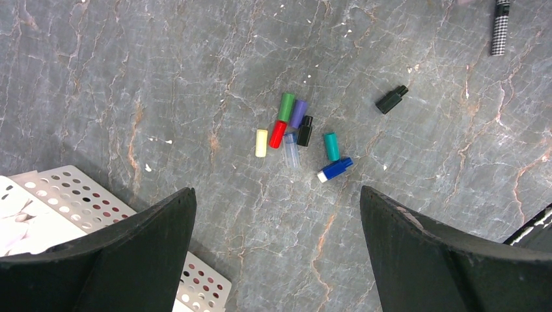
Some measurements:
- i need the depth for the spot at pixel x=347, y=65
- 297 mm.
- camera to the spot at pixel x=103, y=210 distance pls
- 333 mm.
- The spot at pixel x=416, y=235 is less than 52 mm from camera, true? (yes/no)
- No.
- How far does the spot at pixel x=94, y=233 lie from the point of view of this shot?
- 88 mm.
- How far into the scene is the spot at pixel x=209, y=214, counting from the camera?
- 359 mm.
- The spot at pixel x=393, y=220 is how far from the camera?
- 103 mm.
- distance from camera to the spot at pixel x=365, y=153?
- 316 mm.
